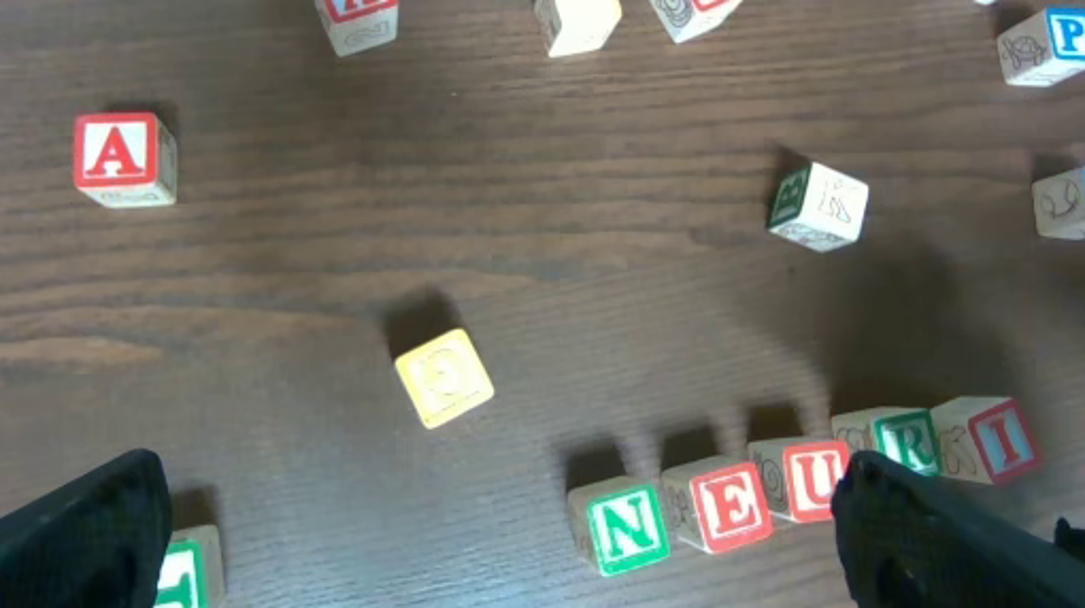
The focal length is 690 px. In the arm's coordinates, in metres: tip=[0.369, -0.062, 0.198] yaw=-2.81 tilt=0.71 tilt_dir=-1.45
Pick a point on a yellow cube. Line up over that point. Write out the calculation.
Yellow cube: pixel (441, 377)
Spot straight below the gripper: (405, 440)
Error right in the picture ≈ 0.011 m
Error up in the picture ≈ 0.025 m
Picture right, in the arm's axes = (cos(yaw), sin(yaw)) = (cos(-2.81), sin(-2.81)) = (-0.946, -0.326)
Picture up, in the arm's axes = (-sin(yaw), cos(yaw)) = (0.326, -0.946)
Move = error right × picture right + error up × picture up = 0.011 × (-0.946, -0.326) + 0.025 × (0.326, -0.946) = (-0.002, -0.027) m
Goal = tip + move = (0.369, -0.062) + (-0.002, -0.027) = (0.367, -0.089) m
Distance to move = √((-0.002)² + (-0.027)²) = 0.027 m
Lined up to begin with (within 0.02 m)? 0.027 ≥ 0.02, so no
